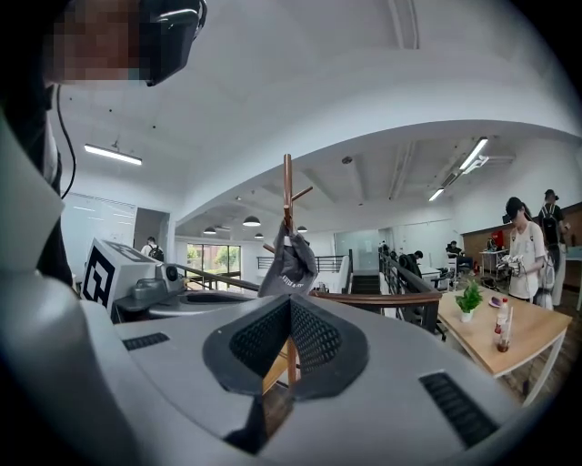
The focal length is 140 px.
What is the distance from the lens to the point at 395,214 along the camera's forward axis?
192.94 inches

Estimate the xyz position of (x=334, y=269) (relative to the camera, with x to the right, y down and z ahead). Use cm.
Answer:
(196.9, 185.0, 624.9)

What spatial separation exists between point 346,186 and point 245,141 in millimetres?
3812

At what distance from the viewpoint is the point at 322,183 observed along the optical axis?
431.9cm

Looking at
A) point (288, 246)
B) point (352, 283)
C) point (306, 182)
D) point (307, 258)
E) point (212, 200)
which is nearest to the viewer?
point (307, 258)

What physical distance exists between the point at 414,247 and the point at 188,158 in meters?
8.042

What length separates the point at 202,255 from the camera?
5772 mm

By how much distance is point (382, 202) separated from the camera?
514.2 cm

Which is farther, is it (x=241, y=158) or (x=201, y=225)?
(x=201, y=225)

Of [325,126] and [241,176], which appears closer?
[325,126]

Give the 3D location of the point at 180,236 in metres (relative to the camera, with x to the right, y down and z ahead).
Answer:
(-4.431, 0.211, 4.564)

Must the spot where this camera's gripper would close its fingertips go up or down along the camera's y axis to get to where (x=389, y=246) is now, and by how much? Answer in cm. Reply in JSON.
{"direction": "down", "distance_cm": 65.8}

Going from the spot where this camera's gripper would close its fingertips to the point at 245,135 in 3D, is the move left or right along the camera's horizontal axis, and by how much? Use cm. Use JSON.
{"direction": "left", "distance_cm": 64.4}

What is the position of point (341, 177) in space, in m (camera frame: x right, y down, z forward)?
(1.505, -1.633, 3.965)

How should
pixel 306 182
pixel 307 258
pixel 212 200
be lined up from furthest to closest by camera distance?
pixel 306 182 > pixel 212 200 > pixel 307 258

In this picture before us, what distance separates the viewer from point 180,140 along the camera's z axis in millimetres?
1992

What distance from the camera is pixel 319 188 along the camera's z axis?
453.8cm

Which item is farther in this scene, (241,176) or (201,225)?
(201,225)

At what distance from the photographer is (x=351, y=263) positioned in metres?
5.419

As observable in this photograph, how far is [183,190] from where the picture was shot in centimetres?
283.2

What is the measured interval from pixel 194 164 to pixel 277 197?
2945 millimetres

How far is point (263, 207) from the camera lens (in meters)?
5.562

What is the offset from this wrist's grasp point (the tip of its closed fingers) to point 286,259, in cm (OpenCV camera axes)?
(-1.0, 3.2, 29.2)

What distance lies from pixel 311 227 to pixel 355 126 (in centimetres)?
583.9

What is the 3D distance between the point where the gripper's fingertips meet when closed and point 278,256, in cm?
28.5

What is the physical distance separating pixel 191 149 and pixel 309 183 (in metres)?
3.471

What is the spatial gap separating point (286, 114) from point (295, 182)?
10.098ft
